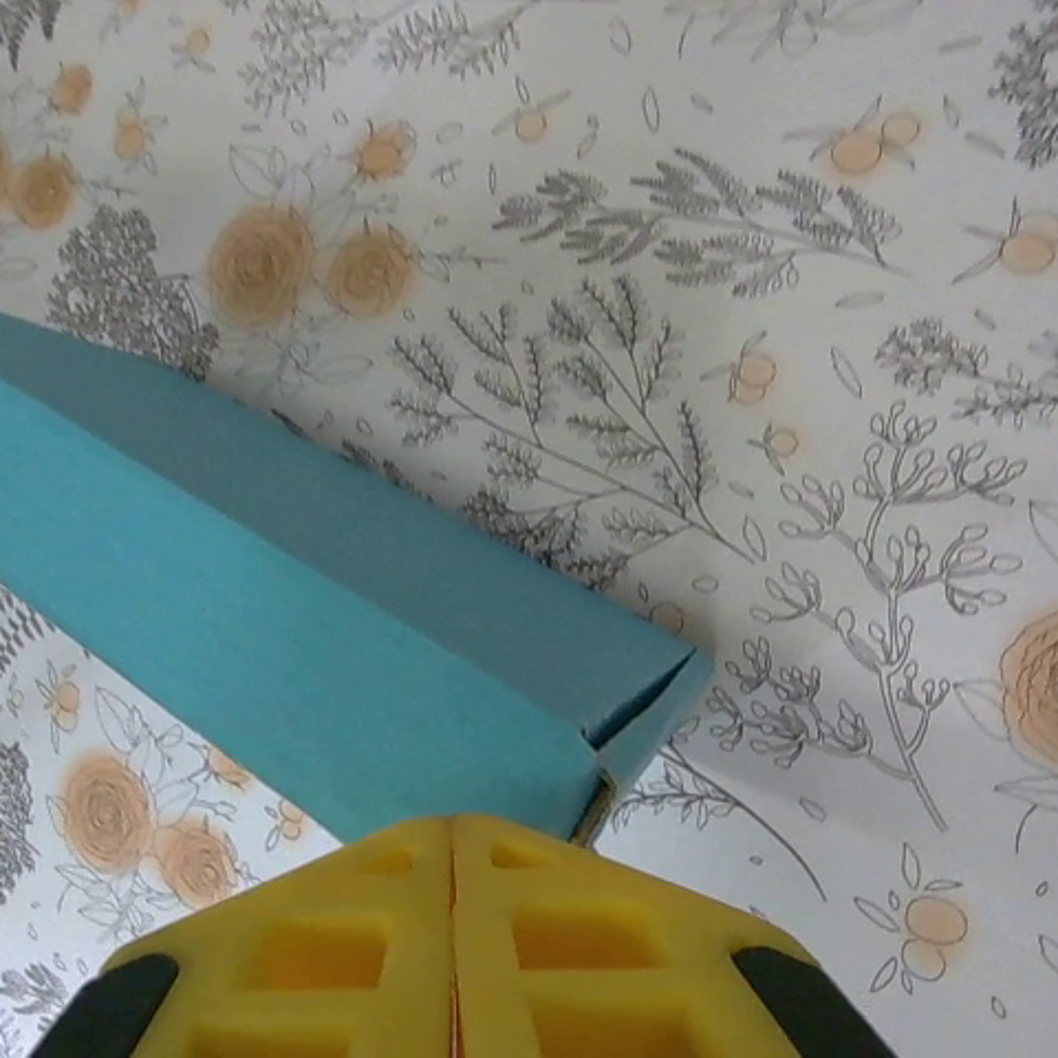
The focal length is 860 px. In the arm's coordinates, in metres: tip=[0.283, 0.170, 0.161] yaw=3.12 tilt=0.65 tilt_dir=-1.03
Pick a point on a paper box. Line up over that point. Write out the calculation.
Paper box: pixel (378, 655)
Going straight down, the gripper lands at: (505, 818)
Offset right in the image ≈ -0.017 m
Offset up in the image ≈ 0.021 m
Image right, in the arm's axes = (cos(yaw), sin(yaw)) = (cos(3.12), sin(3.12)) = (-1.000, 0.022)
Image up, in the arm's axes = (-sin(yaw), cos(yaw)) = (-0.022, -1.000)
Move = offset right · image right + offset up · image up = -0.017 · (-1.000, 0.022) + 0.021 · (-0.022, -1.000) = (0.017, -0.021) m
Goal = tip + move = (0.283, 0.170) + (0.017, -0.021) = (0.300, 0.149) m
Length of the move = √(0.017² + (-0.021)²) = 0.027 m
Lined up before the move (within 0.02 m)? 0.027 ≥ 0.02, so no
